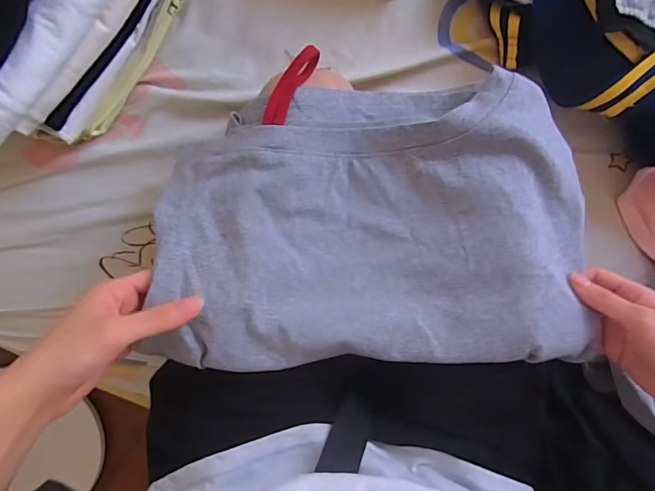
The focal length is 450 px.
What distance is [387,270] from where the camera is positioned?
0.366 metres

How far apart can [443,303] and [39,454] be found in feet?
2.605

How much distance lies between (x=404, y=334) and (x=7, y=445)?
26.6cm

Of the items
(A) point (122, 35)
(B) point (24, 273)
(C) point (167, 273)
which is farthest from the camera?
(B) point (24, 273)

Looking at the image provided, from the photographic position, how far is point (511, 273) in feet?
1.127

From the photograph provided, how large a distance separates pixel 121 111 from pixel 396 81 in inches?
11.09

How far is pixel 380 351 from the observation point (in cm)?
34.7

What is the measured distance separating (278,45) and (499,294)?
1.104 ft

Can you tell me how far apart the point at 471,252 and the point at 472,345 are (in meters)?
0.074

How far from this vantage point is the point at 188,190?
0.371m

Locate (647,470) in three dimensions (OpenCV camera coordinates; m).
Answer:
(0.283, 0.199, 0.374)

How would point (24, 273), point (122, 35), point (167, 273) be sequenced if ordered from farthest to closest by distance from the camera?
point (24, 273) > point (122, 35) > point (167, 273)

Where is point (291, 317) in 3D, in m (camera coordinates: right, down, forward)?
(-0.028, 0.056, 0.347)

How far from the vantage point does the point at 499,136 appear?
13.77 inches

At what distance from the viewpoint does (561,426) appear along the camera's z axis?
416 mm

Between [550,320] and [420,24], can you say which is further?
[420,24]

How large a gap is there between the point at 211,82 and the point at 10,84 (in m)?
0.178

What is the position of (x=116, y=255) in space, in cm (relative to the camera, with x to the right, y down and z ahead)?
(-21.4, 1.1, 46.9)

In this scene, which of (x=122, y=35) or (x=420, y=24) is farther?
(x=420, y=24)

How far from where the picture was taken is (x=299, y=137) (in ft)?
1.179

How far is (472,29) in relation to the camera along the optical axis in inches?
18.75

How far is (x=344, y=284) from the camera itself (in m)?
0.365

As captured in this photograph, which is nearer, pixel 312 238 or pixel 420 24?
pixel 312 238
